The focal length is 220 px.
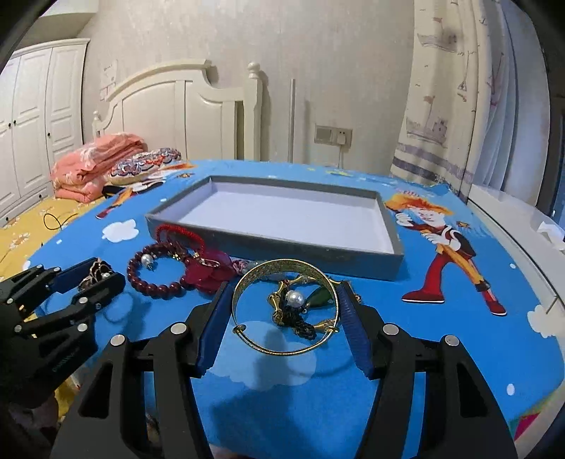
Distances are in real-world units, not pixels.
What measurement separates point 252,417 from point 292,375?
0.127 ft

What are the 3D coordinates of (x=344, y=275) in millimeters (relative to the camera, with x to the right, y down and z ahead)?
(59, 40, 204)

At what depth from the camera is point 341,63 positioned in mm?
743

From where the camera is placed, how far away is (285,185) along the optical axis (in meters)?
0.350

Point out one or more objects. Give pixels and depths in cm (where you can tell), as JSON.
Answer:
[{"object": "red bead bracelet", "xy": [155, 279]}, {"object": "grey tray", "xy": [279, 247], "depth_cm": 20.1}, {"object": "wide gold bangle", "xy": [283, 272]}]

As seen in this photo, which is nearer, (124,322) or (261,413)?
(261,413)

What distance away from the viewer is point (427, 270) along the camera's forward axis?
20.9cm

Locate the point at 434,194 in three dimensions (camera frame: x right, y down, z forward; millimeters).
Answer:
(385, -100, 457)

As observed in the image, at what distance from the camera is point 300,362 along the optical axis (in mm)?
128

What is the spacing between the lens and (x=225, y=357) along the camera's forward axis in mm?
128

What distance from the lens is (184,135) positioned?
106.1 centimetres

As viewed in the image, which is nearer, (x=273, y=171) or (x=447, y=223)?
(x=447, y=223)

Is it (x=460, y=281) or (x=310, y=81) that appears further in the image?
(x=310, y=81)

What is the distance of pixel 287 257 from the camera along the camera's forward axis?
0.205 meters

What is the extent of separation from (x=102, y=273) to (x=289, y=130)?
36.79 inches

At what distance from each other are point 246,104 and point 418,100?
74.3 cm

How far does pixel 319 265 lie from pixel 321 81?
961 millimetres

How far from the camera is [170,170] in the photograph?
1.670ft
